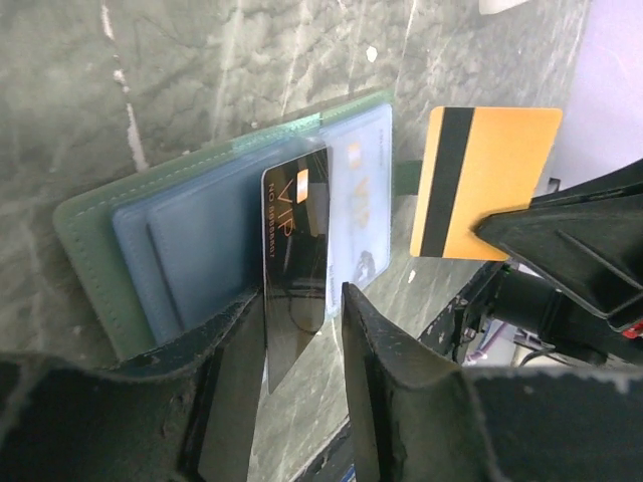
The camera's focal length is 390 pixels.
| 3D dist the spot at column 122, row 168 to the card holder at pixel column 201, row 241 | 1.2 inches |
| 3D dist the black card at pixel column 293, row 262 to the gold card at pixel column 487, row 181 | 4.0 inches |
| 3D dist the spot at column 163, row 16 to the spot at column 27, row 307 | 3.4 inches |
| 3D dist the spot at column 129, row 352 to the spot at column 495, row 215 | 6.7 inches |
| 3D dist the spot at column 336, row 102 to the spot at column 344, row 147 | 0.8 inches |
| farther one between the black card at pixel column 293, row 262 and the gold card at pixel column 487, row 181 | the gold card |
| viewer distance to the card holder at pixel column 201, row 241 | 4.9 inches |
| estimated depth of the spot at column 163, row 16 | 4.2 inches |
